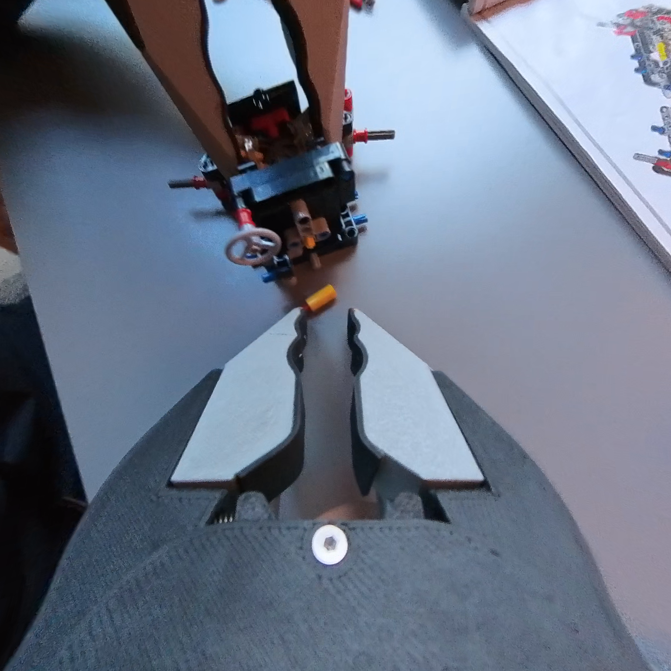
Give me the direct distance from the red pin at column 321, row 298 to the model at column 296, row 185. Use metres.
Close to 0.055 metres.
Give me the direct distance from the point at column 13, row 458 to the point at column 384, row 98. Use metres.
Close to 0.307 metres.
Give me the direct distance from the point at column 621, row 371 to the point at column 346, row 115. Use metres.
Close to 0.189 metres.
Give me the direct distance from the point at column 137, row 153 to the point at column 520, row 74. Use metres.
Close to 0.252 metres.
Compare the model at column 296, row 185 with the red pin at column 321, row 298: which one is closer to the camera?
The model is the nearer one.
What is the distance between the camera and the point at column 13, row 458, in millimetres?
158 millimetres from the camera.
